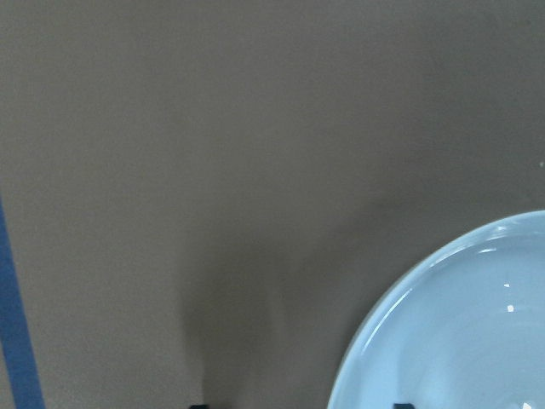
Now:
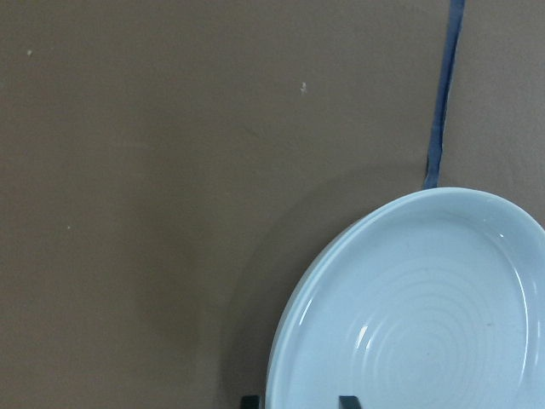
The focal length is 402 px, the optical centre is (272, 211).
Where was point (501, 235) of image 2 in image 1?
out of view
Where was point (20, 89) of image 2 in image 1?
[541, 194]
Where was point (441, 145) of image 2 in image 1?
out of view
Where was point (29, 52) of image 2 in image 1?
[539, 163]
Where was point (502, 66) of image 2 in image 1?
out of view
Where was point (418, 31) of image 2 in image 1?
out of view
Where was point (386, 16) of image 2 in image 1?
out of view
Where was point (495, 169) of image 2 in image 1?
out of view
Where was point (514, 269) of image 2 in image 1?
out of view
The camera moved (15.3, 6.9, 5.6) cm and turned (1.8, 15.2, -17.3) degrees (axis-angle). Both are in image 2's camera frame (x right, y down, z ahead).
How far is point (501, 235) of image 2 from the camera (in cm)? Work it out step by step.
Same point in image 1: out of view, so can't triangulate
Depth by eye ≈ 21.6 cm
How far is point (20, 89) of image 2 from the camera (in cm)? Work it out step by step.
Same point in image 1: (541, 194)
Lens distortion: small
Without the rotation = (541, 194) rotated by (-1.8, -15.2, 17.3) degrees = (401, 264)
Parallax in x = 401 − 20 = 381 px
Pixels from centre = 401 − 272 = 129 px
Depth = (focal length × move right − pixels from centre × move ahead) ÷ parallax = (402 × 15.3 − 129 × 5.6) ÷ 381 = (6150.6 − 722.4) ÷ 381 = 5428.2 ÷ 381 = 14.2 cm
